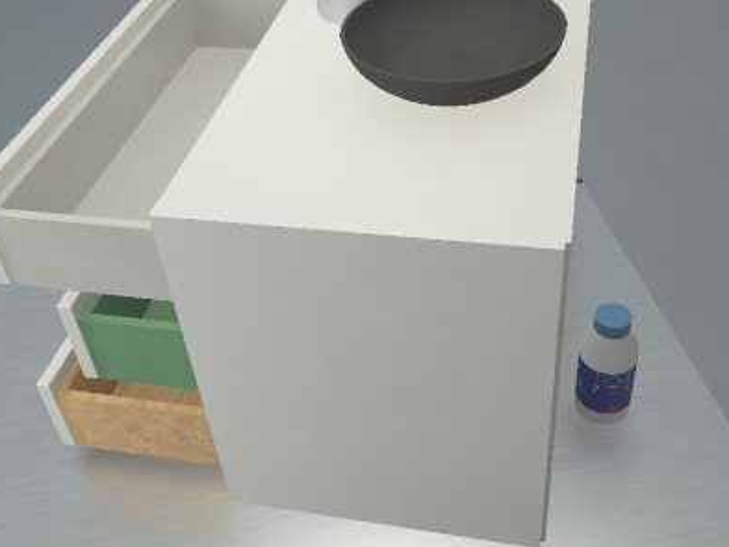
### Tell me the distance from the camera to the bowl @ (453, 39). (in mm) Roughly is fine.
Around 702 millimeters.

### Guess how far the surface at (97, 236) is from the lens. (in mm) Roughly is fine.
Around 629 millimeters.

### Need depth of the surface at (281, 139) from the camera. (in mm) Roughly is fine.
Around 626 millimeters.

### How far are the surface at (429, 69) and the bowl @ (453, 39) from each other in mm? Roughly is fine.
Around 45 millimeters.

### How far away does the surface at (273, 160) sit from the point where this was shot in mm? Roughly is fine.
Around 608 millimeters.

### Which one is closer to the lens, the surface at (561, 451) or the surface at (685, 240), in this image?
The surface at (561, 451).

